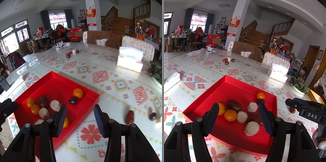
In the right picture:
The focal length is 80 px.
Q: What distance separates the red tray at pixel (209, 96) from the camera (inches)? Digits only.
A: 9.3
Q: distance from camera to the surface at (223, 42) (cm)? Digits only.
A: 255.0
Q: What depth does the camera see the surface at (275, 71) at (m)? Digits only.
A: 0.506
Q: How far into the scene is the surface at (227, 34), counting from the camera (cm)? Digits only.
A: 229.4
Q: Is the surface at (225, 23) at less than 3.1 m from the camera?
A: No
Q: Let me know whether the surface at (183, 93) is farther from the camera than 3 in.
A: Yes
